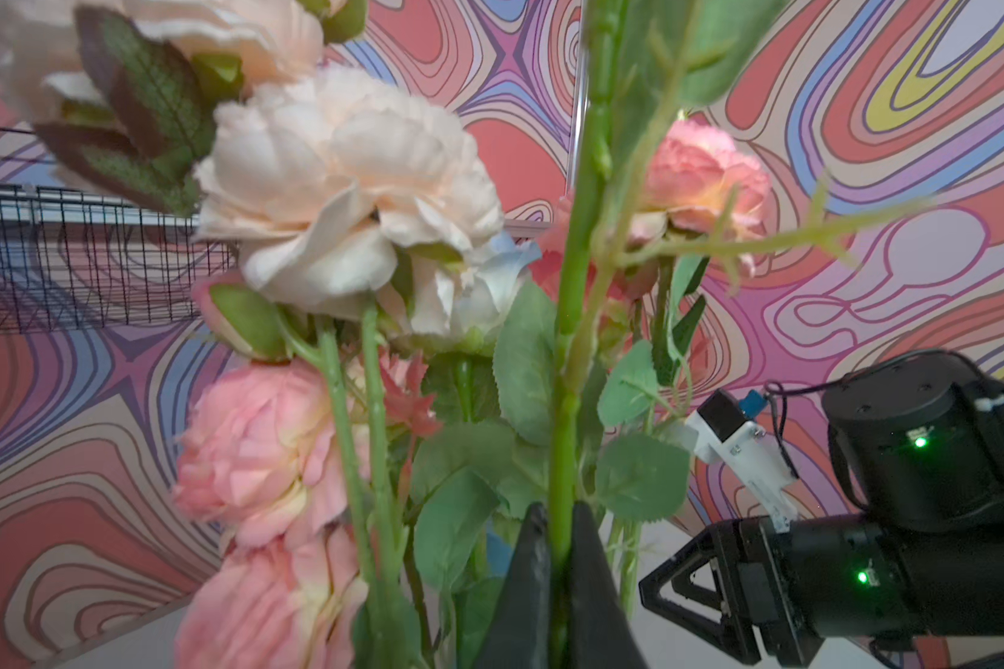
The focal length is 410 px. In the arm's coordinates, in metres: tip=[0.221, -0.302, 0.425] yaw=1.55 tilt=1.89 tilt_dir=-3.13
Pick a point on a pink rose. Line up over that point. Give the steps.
Pink rose: pixel (272, 612)
Spot straight below the gripper: (552, 529)
Error right in the image ≈ -0.068 m
Error up in the image ≈ 0.005 m (as if seen from straight overhead; perspective puts the point's pixel below the landing spot)
Image right, in the arm's axes = (cos(yaw), sin(yaw)) = (cos(1.55), sin(1.55)) = (0.021, 1.000)
Image up, in the arm's axes = (-sin(yaw), cos(yaw)) = (-1.000, 0.021)
Move = error right * image right + error up * image up = -0.068 * (0.021, 1.000) + 0.005 * (-1.000, 0.021) = (-0.006, -0.068) m
Goal = tip + move = (0.221, -0.302) + (-0.006, -0.068) = (0.215, -0.370) m
Length of the move = sqrt((-0.006)^2 + (-0.068)^2) = 0.068 m
Lined up before moving (within 0.02 m)? 0.068 >= 0.02, so no
